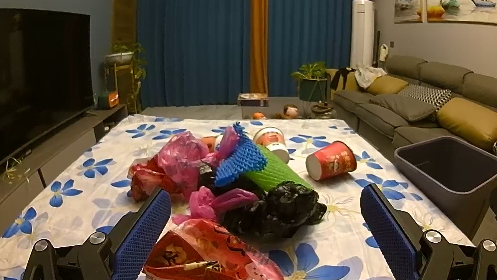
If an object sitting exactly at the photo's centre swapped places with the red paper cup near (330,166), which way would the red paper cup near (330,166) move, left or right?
Left
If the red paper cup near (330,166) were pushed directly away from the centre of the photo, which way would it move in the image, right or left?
Right
